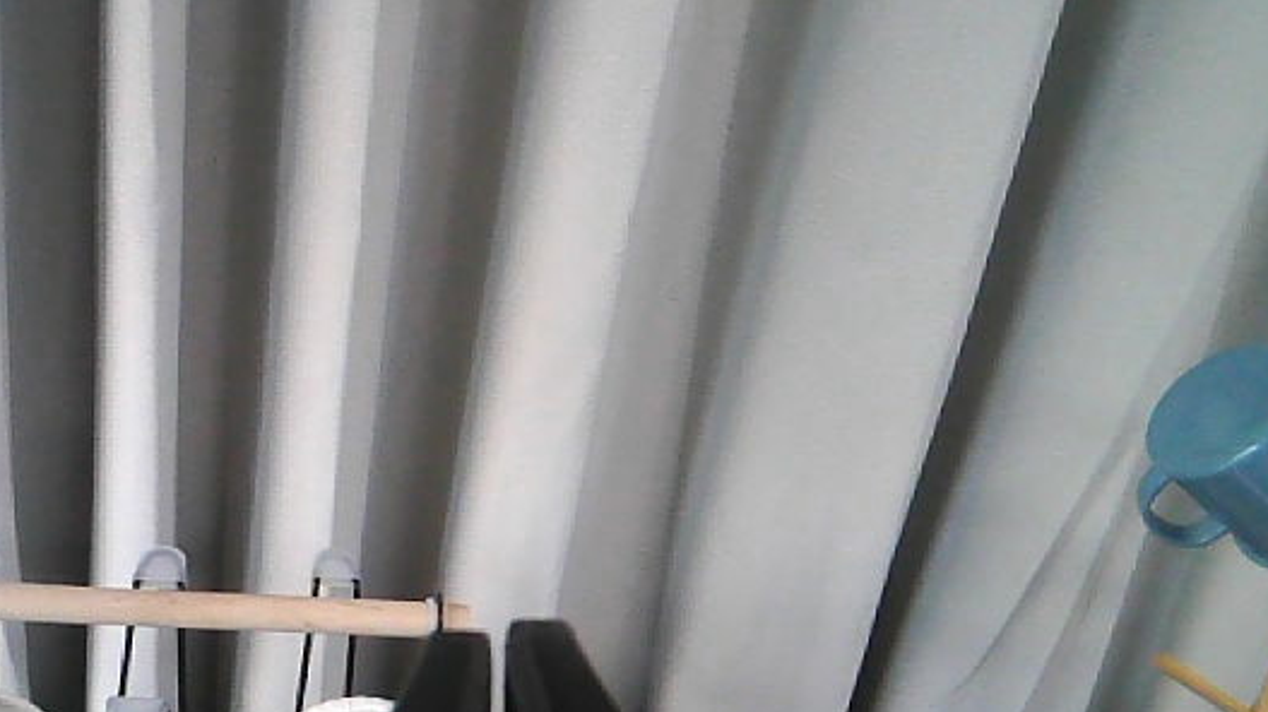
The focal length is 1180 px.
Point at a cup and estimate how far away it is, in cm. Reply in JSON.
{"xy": [1223, 424], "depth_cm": 47.5}
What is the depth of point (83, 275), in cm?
55.6
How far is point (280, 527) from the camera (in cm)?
58.8
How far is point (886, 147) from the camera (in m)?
0.55
